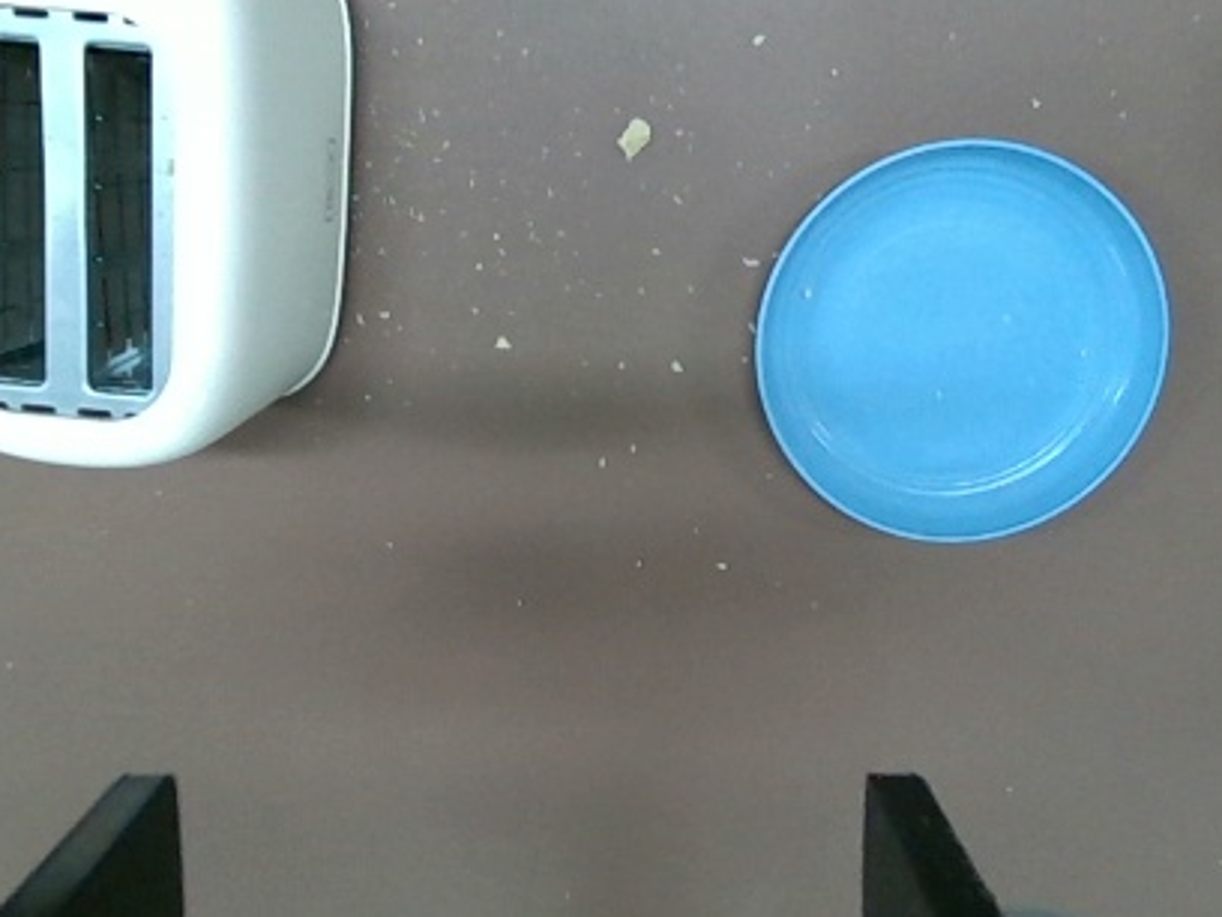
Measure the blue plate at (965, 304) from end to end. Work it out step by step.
Physical span ≈ 19.6 cm
Edges: (759, 341), (1166, 341)
Span in the image = 1166 - 759 = 407 px
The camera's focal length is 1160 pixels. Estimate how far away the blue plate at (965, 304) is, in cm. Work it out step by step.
Depth = focal length · physical span / span in the image = 1160 · 19.6 / 407 = 55.9 cm
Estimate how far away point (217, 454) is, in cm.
60.8
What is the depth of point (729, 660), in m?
0.62
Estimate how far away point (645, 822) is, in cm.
64.5
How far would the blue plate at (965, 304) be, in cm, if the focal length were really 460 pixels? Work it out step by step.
Depth = focal length · physical span / span in the image = 460 · 19.6 / 407 = 22.2 cm
